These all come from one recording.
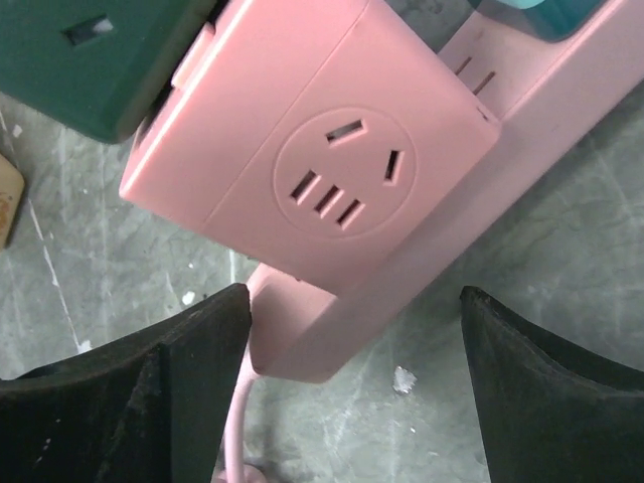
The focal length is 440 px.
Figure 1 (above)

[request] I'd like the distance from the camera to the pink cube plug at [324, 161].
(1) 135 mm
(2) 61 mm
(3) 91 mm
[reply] (3) 91 mm
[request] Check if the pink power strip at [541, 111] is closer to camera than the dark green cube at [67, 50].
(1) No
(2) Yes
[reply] (1) No
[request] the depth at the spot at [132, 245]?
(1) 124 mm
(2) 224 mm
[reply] (2) 224 mm
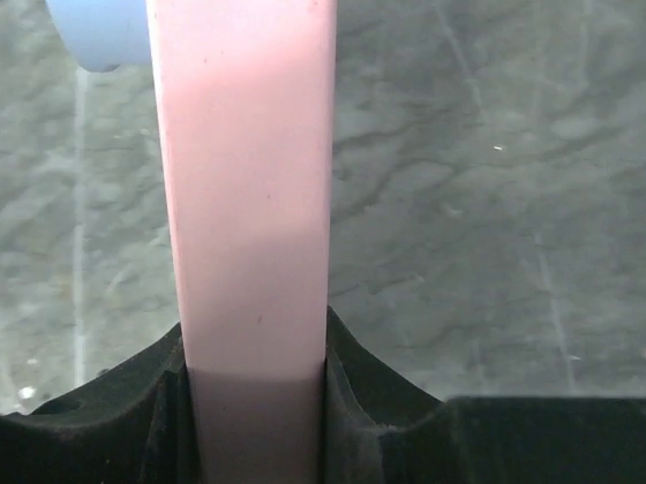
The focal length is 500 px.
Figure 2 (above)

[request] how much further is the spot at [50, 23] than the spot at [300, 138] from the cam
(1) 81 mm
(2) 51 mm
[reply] (1) 81 mm
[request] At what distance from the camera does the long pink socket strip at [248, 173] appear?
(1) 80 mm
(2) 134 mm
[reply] (1) 80 mm
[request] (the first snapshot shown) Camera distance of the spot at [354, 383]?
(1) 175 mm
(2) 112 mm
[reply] (1) 175 mm
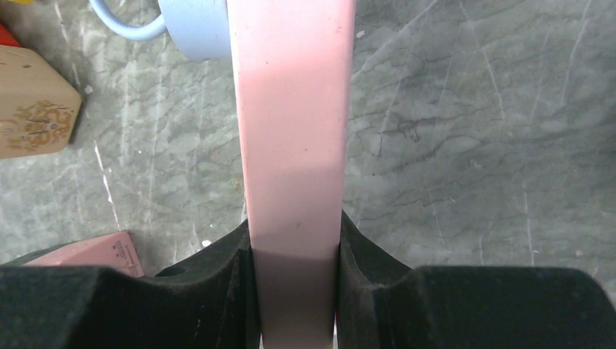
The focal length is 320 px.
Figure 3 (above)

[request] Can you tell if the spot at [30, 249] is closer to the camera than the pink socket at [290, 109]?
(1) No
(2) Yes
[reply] (1) No
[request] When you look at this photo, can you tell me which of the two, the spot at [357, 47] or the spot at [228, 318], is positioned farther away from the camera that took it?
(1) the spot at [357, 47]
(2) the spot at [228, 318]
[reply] (1) the spot at [357, 47]
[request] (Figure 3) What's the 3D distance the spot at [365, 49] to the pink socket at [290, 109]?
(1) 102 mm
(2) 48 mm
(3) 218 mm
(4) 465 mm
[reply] (1) 102 mm
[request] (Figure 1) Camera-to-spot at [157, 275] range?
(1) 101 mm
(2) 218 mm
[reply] (2) 218 mm
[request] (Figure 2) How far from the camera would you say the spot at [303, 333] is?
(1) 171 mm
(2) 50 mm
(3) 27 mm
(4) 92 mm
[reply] (4) 92 mm
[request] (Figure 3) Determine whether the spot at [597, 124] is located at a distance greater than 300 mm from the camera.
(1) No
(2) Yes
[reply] (1) No
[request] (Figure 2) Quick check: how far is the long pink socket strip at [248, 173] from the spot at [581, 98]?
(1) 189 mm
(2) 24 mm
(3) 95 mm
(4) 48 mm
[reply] (3) 95 mm
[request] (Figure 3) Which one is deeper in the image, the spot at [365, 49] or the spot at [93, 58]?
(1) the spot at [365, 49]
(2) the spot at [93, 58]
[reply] (2) the spot at [93, 58]
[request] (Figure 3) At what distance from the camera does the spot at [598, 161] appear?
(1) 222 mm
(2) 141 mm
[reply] (2) 141 mm
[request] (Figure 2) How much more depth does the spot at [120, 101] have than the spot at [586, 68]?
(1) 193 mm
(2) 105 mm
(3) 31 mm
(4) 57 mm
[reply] (3) 31 mm
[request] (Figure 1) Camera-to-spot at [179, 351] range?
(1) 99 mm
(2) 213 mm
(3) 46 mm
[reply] (1) 99 mm
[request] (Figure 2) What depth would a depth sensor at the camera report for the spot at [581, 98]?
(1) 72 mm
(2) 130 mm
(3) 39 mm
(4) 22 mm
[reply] (2) 130 mm
